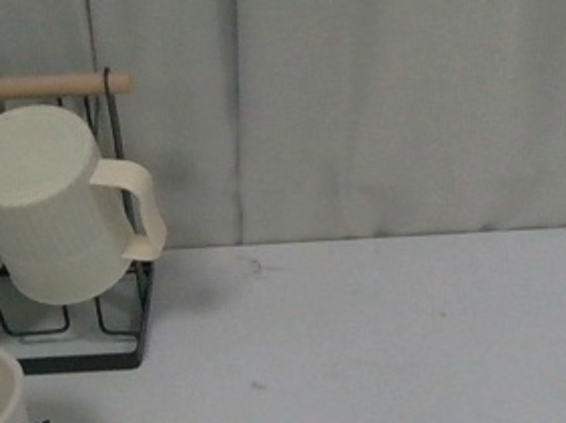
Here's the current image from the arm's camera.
<question>What's the z-distance of pixel column 360, row 125 from the camera?</question>
<answer>58.9cm</answer>
<question>Camera-wise, pixel column 304, row 237 or pixel column 203, row 95, which is closer?</question>
<answer>Pixel column 203, row 95</answer>
<question>Measure how far pixel column 360, row 125 and pixel column 203, row 95 are from each other.</question>
<answer>11.7cm</answer>
<question>In this picture, how far from the camera is pixel column 306, row 169?</question>
<answer>60.3cm</answer>
